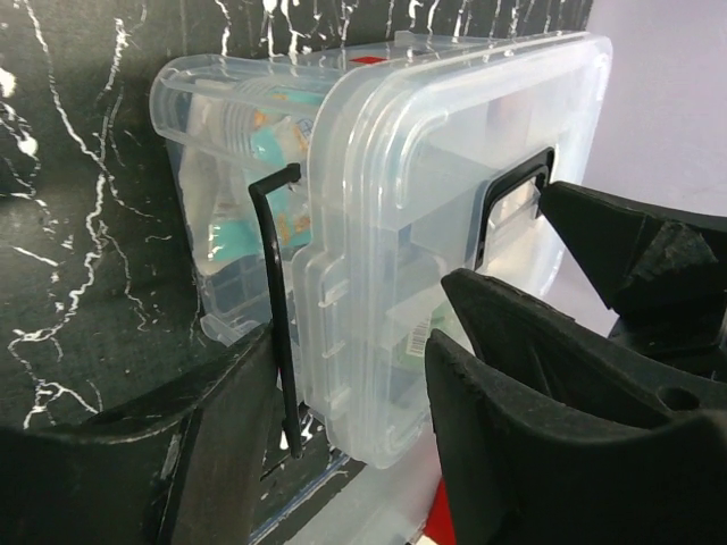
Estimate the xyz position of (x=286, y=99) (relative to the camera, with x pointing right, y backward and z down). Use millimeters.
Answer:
(-23, -148, -59)

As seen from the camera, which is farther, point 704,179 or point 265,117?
point 704,179

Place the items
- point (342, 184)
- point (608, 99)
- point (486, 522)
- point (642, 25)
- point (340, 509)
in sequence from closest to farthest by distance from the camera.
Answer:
point (486, 522) < point (342, 184) < point (340, 509) < point (642, 25) < point (608, 99)

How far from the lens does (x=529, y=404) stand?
0.262ft

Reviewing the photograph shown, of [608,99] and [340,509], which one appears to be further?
[608,99]

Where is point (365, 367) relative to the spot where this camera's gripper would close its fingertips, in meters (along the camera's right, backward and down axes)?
(0.005, -0.009, 0.014)

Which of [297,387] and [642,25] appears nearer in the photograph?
[297,387]

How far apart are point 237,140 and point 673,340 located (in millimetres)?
195

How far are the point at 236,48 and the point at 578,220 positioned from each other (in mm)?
186

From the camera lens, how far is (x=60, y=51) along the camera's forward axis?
0.530 ft

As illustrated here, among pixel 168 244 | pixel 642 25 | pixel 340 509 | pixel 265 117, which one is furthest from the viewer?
pixel 642 25

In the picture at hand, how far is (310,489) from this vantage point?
44.8 centimetres

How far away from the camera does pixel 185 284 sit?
24.2cm

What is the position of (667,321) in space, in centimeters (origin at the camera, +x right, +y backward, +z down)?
(14.3, -20.2, 2.1)

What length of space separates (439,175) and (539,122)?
84 millimetres

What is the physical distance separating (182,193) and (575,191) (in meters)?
0.19

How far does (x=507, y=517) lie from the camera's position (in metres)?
0.07

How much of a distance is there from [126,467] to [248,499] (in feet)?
0.21

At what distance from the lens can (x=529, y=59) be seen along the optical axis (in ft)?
0.56

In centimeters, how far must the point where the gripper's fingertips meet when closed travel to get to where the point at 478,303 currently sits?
4.9

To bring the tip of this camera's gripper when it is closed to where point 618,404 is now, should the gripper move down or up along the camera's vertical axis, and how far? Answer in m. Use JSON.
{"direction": "down", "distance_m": 0.020}

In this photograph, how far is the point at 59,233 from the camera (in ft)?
0.60

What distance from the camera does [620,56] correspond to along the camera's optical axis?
1.996 ft

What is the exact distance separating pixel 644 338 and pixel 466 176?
118 mm

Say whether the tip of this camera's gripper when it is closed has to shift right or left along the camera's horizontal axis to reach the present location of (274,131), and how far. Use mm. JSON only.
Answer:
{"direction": "left", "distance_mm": 26}

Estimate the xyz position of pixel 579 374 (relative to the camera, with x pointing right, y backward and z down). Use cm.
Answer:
(7.2, -14.1, 3.1)

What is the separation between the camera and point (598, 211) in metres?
0.21
